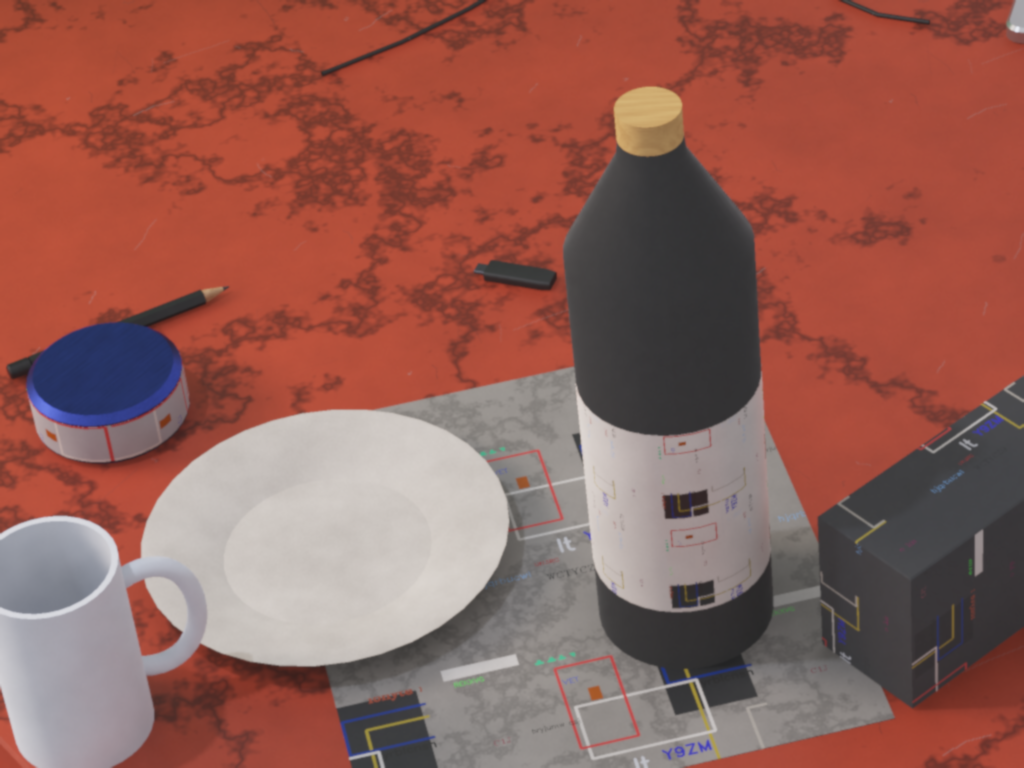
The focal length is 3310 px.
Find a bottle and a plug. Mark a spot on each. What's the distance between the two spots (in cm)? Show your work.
Bottle: pixel (670, 398), depth ~ 151.4 cm
Plug: pixel (517, 275), depth ~ 186.5 cm
Gap across the image ~ 9.7 cm
Depth gap = 186.5 - 151.4 = 35.1 cm
Distance = sqrt(gap across the image**2 + depth gap**2) = sqrt(9.7**2 + 35.1**2) = 36.4 cm
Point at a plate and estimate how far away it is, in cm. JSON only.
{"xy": [329, 536], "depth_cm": 172.0}
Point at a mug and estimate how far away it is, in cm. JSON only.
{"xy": [82, 647], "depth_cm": 156.1}
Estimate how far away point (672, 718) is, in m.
1.606
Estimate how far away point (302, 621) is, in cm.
167.4
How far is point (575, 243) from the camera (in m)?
1.501
